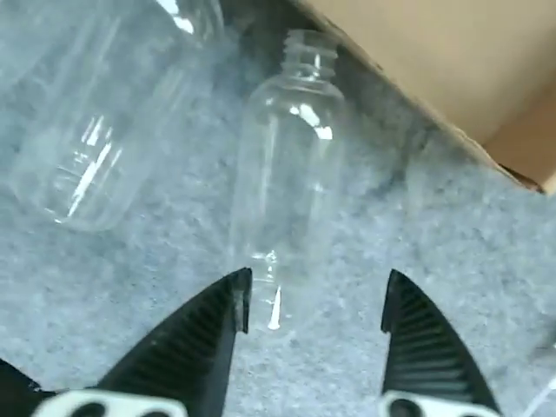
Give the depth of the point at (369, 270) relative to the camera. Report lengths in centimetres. 18.8 centimetres
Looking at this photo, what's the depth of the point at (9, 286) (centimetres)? 18.8 centimetres
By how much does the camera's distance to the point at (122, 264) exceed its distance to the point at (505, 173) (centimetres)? 3.9 centimetres
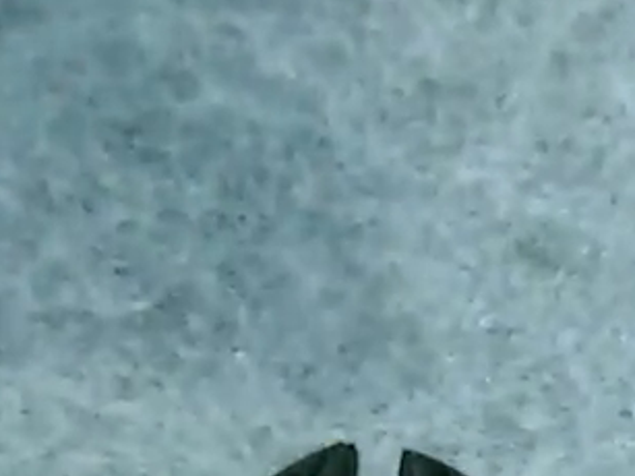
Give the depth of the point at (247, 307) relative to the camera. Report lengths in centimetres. 13.1 centimetres
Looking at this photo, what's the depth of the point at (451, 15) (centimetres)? 11.3 centimetres
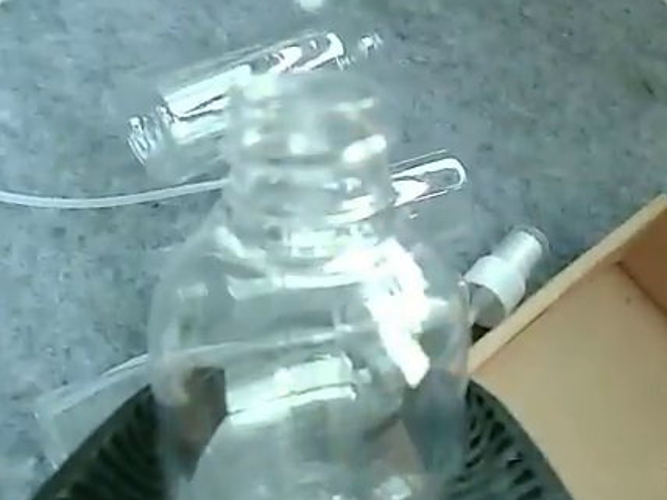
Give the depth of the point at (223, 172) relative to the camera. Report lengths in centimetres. 26.7 centimetres
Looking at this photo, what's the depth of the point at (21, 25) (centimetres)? 27.3 centimetres
